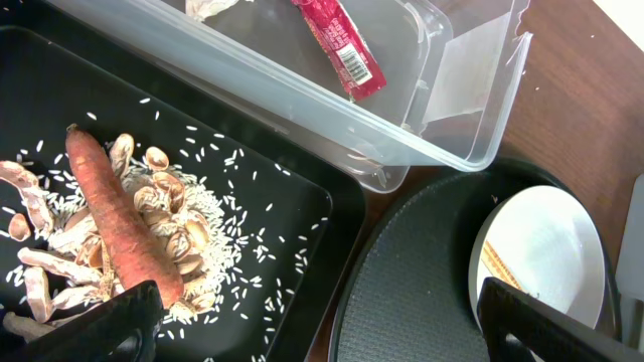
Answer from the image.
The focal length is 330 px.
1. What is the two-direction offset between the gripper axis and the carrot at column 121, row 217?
12.0 cm to the left, then 3.3 cm down
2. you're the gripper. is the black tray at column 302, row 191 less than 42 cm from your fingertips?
yes
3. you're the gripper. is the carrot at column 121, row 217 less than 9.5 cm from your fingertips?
no
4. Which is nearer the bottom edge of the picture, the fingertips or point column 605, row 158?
the fingertips
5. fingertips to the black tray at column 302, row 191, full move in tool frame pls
1.6 cm to the left, then 5.1 cm down, then 16.2 cm forward
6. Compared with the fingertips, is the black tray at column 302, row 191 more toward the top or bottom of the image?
top
